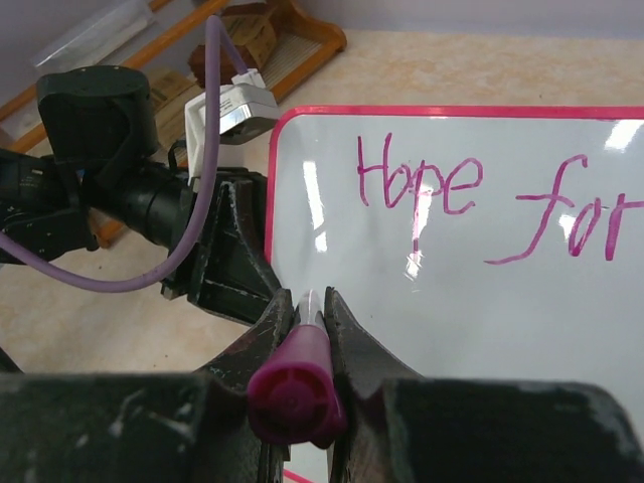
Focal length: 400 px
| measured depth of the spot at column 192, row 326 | 44.0 centimeters |
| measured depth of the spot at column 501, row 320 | 22.0 centimeters |
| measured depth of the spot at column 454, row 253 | 22.8 centimeters |
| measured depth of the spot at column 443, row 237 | 23.0 centimeters |
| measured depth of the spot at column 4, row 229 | 25.7 centimeters |
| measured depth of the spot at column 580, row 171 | 19.6 centimeters |
